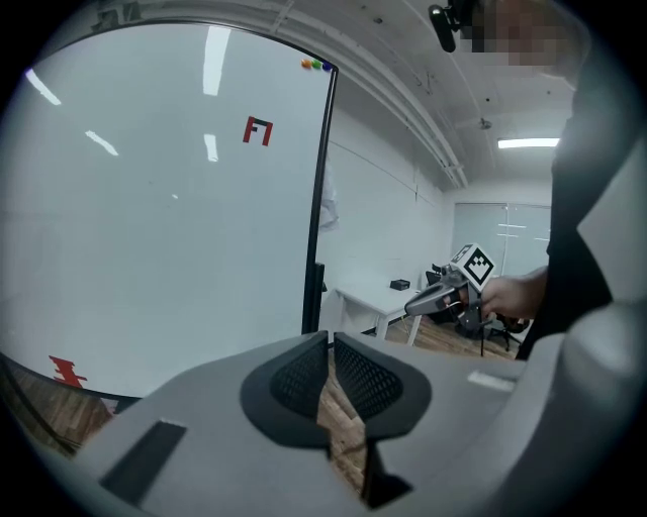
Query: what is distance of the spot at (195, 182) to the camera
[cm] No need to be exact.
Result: Roughly 19 cm.
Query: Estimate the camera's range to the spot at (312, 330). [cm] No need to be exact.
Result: That's 35 cm.
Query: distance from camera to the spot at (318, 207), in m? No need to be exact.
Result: Close to 0.32 m.
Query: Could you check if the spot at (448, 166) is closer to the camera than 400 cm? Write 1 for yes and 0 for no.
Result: 1
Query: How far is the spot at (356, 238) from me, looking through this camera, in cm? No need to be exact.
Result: The camera is 160 cm from the spot at (356, 238).
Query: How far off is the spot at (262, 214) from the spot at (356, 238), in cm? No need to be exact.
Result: Just about 142 cm.
